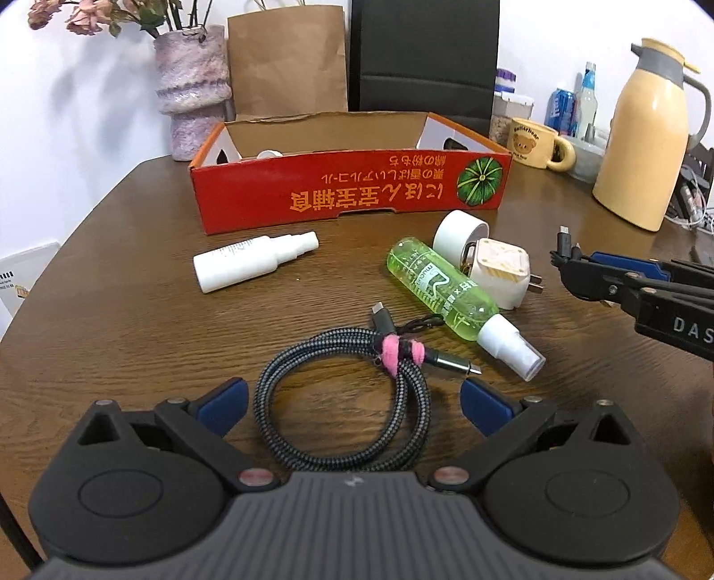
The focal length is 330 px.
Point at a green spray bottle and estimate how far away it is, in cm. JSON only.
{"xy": [450, 295], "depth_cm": 19.7}
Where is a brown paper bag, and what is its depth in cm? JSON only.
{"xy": [286, 55], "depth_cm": 45.4}
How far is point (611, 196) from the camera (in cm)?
39.5
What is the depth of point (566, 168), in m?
0.49
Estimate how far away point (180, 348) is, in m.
0.20
